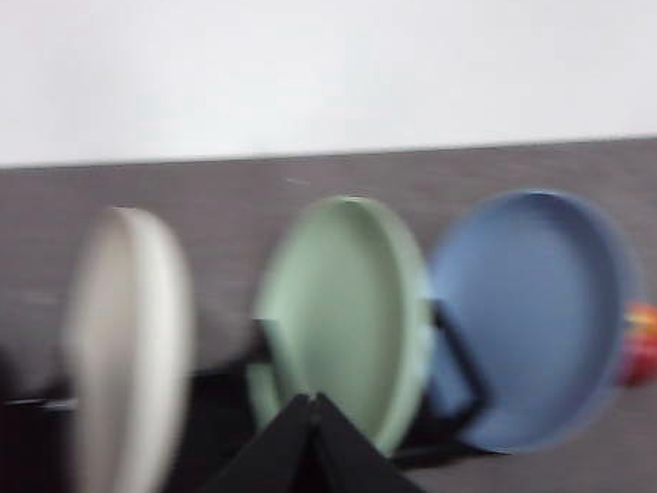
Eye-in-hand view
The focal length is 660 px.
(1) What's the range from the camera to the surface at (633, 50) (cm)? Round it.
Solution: 85 cm
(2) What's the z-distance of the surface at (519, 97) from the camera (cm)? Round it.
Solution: 85 cm
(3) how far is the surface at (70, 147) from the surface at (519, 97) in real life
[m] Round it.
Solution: 0.54 m
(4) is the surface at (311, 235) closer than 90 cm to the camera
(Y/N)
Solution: Y
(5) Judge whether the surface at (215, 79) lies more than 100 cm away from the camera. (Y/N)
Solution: N
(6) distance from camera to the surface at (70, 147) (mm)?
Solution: 708 mm
